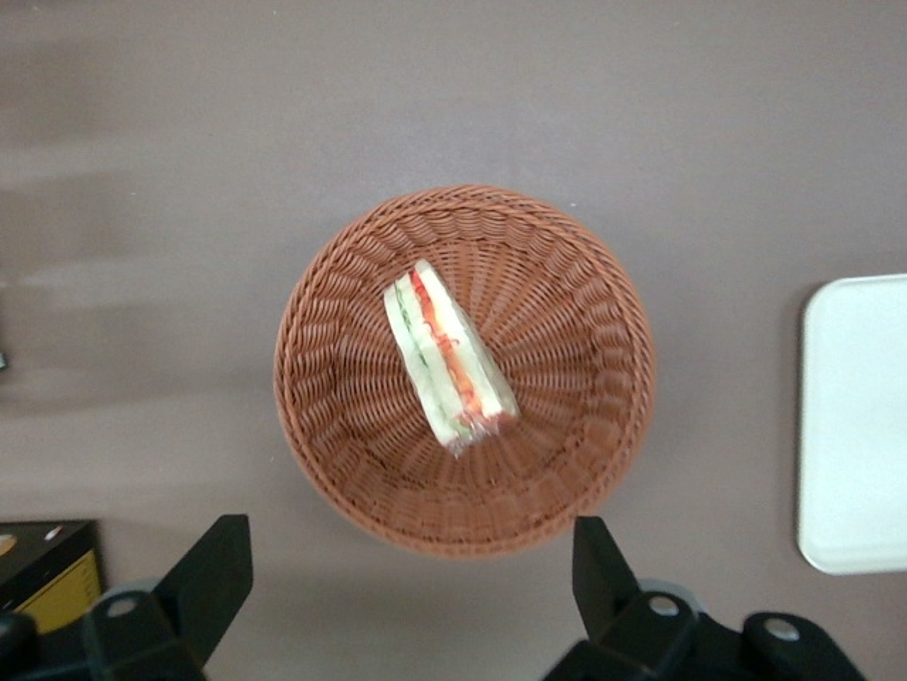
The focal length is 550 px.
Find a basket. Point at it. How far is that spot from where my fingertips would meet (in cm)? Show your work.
Where the fingertips would meet: pixel (416, 524), depth ≈ 16.3 cm
Basket: pixel (546, 294), depth ≈ 45.2 cm
Forward = object depth - fingertip depth = 45.2 - 16.3 = 28.9 cm
Right of the fingertips ≈ 8.5 cm
Down from the fingertips ≈ -9.6 cm
Total distance = sqrt(forward^2 + right^2 + down^2) = sqrt(28.9^2 + 8.5^2 + (-9.6)^2) = 31.6 cm
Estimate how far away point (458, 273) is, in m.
0.448
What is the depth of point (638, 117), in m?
0.442
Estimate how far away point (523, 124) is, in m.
0.444
